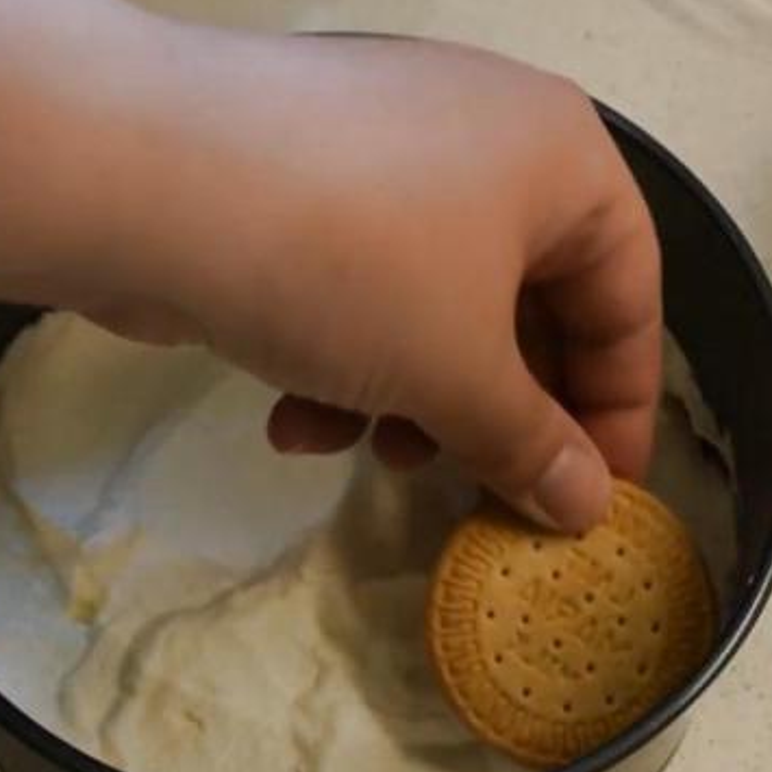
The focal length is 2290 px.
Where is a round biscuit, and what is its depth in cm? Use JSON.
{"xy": [566, 625], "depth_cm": 49.4}
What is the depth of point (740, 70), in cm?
64.8
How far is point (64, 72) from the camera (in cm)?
35.4
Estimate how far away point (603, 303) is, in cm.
46.3
